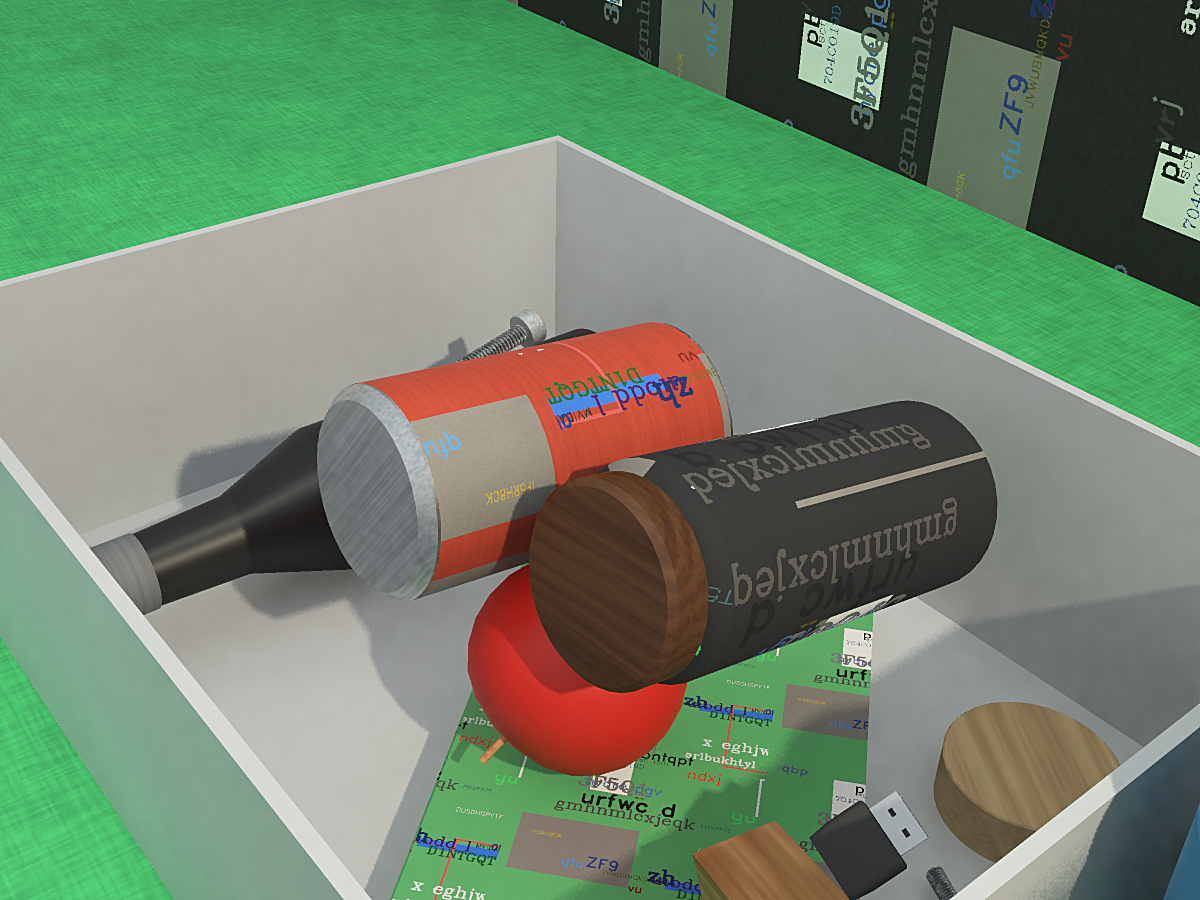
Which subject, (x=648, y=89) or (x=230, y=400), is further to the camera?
(x=648, y=89)

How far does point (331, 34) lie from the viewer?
1.162 metres

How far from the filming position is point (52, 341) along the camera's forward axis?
0.528 meters

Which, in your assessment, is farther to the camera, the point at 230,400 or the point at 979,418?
the point at 230,400

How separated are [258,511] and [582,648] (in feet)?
0.618

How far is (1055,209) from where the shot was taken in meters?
0.841

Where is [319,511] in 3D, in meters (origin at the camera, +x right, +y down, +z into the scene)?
(-0.106, 0.023, 0.520)

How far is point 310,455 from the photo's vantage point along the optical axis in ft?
1.726

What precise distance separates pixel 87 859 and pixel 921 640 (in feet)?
1.007

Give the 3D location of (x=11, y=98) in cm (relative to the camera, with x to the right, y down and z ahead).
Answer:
(-43.2, -25.8, 101.3)

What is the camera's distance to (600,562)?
1.199 feet

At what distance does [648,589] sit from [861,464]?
0.089 m

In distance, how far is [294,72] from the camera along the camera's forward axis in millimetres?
1078

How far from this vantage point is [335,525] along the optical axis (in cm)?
42.4

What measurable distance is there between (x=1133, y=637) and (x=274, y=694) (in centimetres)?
30.3

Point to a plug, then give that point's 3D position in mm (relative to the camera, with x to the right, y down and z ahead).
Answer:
(868,844), at (70, 103, 359)

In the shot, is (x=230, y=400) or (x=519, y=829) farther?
(x=230, y=400)

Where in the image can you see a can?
[499, 448]

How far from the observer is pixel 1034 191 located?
0.849 meters
